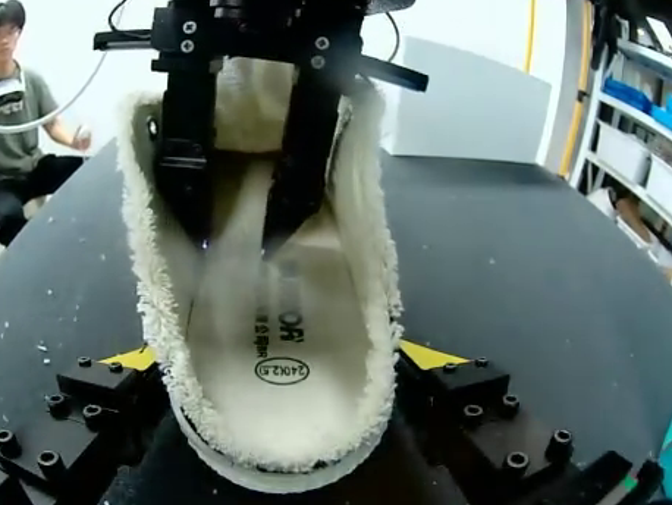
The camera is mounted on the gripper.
1. Is the distance from the camera to point (410, 63) smaller than the distance from the camera to point (242, 401)?
No.
2. Measure point (242, 401) to point (239, 52), straight line. I need it in centimeters. A rough figure will do. Don't use digits.
Eleven centimetres.
3. Which is nearer in depth, point (300, 380) or point (505, 341)?
Point (300, 380).
4. From the camera's point of view, is point (239, 52) more than 20 centimetres away?
No.
5. Ranking point (512, 339) and point (552, 204) by distance from the camera, which comes out farther?
Point (552, 204).
